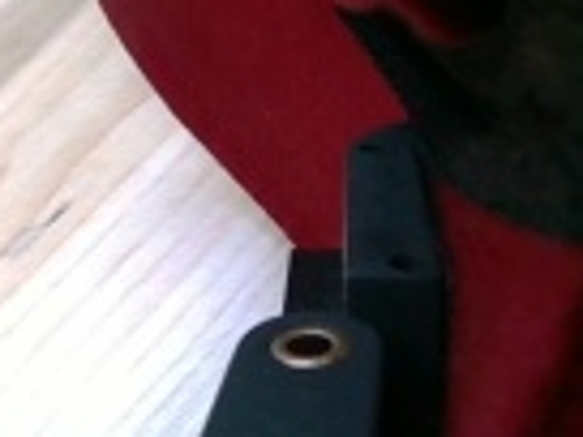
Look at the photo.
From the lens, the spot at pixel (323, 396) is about 6.9cm away.
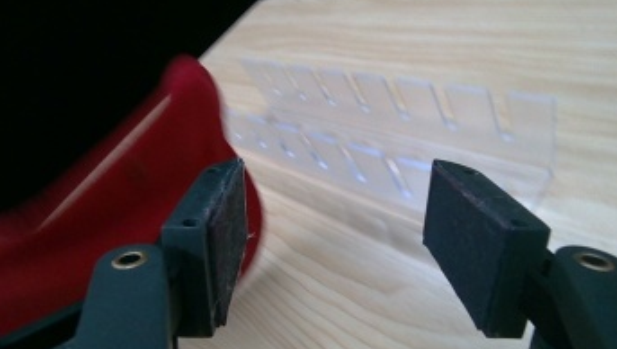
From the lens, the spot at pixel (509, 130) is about 25.4cm away.
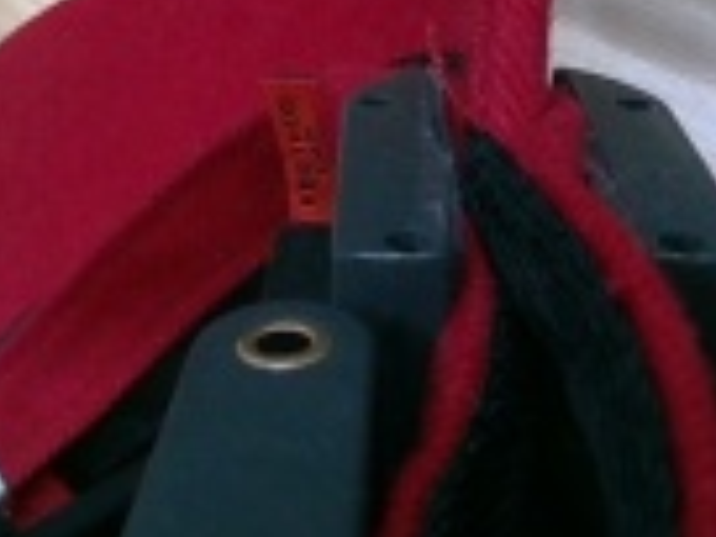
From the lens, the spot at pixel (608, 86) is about 11.7cm away.
